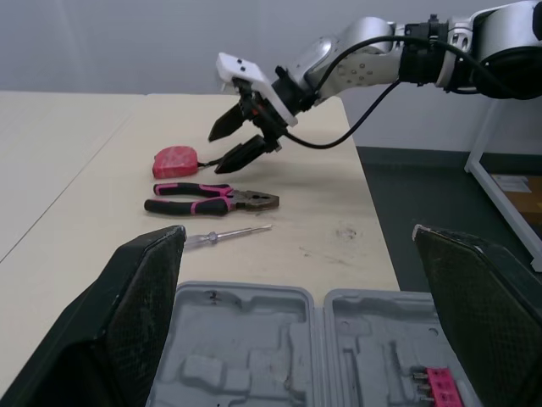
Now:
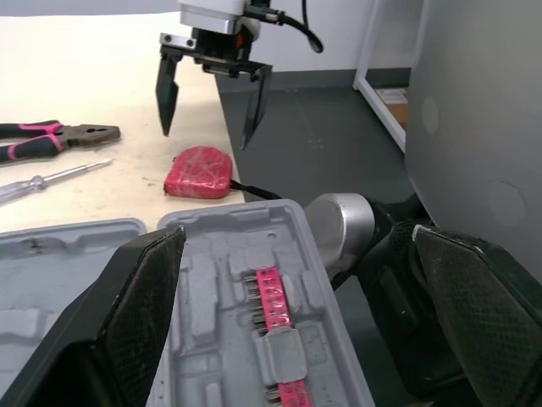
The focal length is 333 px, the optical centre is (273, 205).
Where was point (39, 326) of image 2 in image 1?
[222, 377]
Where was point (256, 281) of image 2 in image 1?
[426, 381]
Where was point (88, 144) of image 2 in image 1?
[252, 209]
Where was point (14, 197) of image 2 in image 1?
[192, 248]
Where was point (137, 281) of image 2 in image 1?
on the gripper
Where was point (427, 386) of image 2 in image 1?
out of view
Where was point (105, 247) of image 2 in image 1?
[271, 310]
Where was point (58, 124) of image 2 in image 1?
[229, 188]
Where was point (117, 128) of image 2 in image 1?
[277, 198]
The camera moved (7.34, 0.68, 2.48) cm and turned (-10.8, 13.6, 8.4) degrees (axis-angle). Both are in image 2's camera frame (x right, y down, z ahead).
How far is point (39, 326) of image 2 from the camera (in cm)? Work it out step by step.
Same point in image 1: (222, 377)
Lens distortion: small
Corrected for the turn = (222, 377) rotated by (10.8, -13.6, -8.4) degrees = (166, 322)
Parallax in x = 166 - 39 = 127 px
Pixels from centre = 166 - 273 = -107 px
Depth = (focal length · move right - pixels from centre · move ahead) / parallax = (333 · 7.34 - (-107) · 2.48) / 127 = (2444.22 - (-265.36)) / 127 = 2709.58 / 127 = 21.3 cm
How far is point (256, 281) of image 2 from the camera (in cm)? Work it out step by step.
Same point in image 1: (426, 381)
Lens distortion: small
Corrected for the turn = (426, 381) rotated by (10.8, -13.6, -8.4) degrees = (347, 282)
Parallax in x = 347 - 256 = 91 px
Pixels from centre = 347 - 273 = 74 px
Depth = (focal length · move right - pixels from centre · move ahead) / parallax = (333 · 7.34 - 74 · 2.48) / 91 = (2444.22 - 183.52) / 91 = 2260.7 / 91 = 24.8 cm
